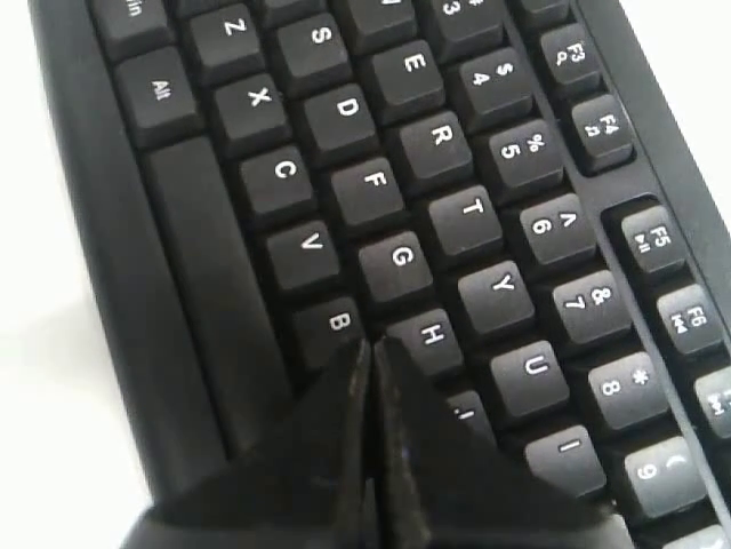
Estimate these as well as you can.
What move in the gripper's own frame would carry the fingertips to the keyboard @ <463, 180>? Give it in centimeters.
Go 2.2 cm to the right, 4.3 cm up and 3.0 cm forward.
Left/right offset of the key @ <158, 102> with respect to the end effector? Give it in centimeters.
Just about 5.0 cm to the left.
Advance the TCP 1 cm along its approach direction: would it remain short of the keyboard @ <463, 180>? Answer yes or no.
Yes.
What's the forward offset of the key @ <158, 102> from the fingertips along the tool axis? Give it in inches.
1.5 in forward.
